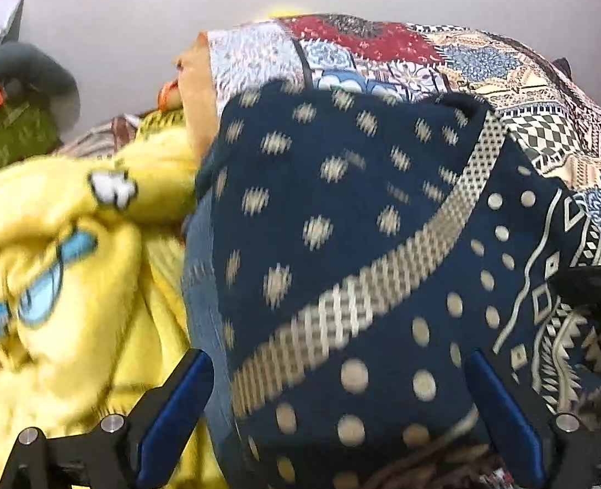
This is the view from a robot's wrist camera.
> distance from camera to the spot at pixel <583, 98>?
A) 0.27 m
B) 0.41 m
B
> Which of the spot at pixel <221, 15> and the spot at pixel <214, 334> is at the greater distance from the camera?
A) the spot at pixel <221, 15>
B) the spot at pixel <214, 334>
A
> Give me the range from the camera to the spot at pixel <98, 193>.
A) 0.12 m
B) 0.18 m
B
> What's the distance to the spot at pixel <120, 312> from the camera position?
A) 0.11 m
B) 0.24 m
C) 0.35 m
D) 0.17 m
D
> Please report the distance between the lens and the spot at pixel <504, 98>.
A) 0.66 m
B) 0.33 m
B
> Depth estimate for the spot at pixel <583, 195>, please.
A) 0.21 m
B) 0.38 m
A
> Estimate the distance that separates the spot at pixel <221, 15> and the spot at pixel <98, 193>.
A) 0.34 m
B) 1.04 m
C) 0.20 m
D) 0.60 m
B
